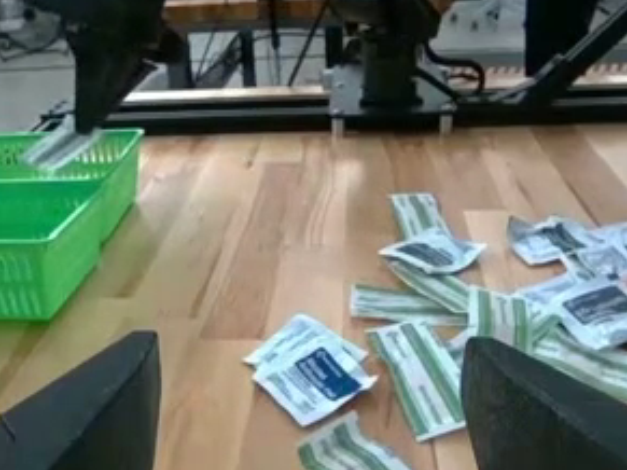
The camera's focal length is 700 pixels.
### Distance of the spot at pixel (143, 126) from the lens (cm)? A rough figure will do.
79 centimetres.

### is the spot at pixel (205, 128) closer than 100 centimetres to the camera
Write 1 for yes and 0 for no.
1

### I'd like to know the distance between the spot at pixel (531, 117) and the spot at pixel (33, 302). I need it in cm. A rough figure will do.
55 centimetres.

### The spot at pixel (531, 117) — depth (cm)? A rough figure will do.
76 centimetres.

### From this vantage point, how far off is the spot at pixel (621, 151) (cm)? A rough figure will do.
67 centimetres.

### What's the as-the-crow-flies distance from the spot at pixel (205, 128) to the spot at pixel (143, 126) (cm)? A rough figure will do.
7 centimetres.

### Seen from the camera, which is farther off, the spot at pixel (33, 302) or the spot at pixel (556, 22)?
The spot at pixel (556, 22).

